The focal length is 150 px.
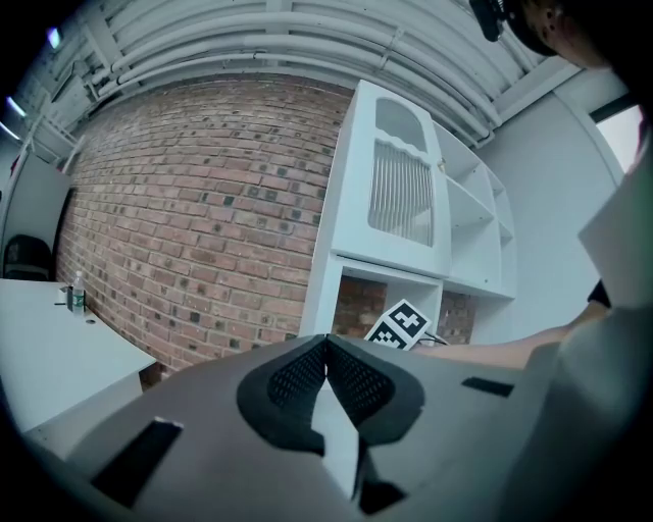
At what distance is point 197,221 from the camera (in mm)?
497

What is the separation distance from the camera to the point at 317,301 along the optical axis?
0.917ft

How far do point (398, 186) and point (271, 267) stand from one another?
47.3 centimetres

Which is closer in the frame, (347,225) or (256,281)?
(347,225)

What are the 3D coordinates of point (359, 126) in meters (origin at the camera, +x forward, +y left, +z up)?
(0.308, -0.084, 0.330)

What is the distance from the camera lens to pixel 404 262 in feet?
0.948

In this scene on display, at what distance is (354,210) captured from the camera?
0.277 meters

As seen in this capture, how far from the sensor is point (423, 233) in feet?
1.039

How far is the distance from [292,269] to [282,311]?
159 mm

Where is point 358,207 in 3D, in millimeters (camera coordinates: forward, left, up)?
(280, -62, 99)

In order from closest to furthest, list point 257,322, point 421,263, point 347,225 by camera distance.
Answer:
point 347,225, point 421,263, point 257,322

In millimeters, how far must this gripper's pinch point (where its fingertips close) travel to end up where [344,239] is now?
183

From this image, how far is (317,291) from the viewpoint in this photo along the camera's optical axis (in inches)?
11.94

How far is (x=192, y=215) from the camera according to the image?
49.3 centimetres

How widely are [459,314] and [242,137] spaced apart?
4.991ft

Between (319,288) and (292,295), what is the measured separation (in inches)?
11.51

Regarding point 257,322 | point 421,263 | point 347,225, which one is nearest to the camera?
point 347,225

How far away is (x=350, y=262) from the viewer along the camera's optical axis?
0.282 m

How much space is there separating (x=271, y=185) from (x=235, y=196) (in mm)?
155

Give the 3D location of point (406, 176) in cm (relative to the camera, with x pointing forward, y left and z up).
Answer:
(32.7, -19.8, 20.4)

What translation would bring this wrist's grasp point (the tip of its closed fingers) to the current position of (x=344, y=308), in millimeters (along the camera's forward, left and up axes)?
(477, -65, -138)

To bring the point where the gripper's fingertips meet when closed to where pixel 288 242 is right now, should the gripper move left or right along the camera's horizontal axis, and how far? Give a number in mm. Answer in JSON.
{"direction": "left", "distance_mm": 148}

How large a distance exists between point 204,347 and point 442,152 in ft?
4.381

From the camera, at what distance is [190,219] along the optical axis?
490 mm

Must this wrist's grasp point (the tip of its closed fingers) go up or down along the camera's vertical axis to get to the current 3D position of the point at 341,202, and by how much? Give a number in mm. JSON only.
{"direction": "up", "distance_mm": 159}

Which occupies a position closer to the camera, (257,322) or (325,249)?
(325,249)

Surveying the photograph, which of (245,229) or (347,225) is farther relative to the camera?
(245,229)
